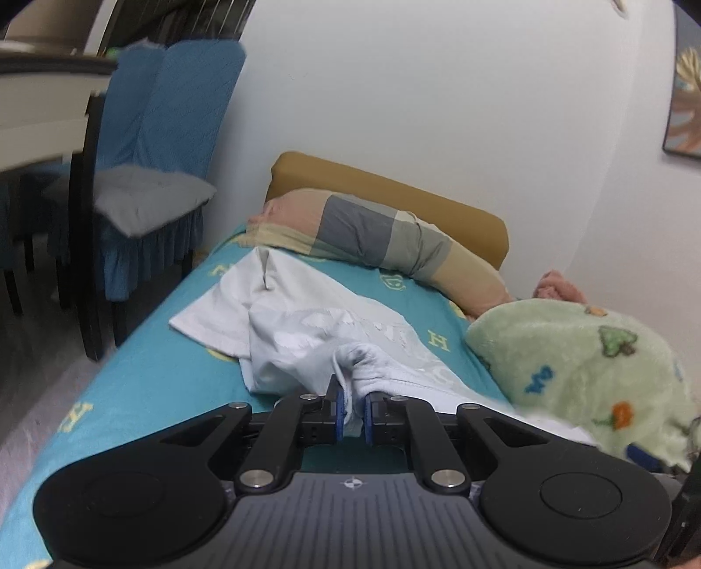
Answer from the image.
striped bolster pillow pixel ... column 386, row 244
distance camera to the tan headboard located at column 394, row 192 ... 38.9 inches.
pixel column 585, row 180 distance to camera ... 39.0 inches.
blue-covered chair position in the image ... column 166, row 145
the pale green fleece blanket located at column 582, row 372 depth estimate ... 15.4 inches.
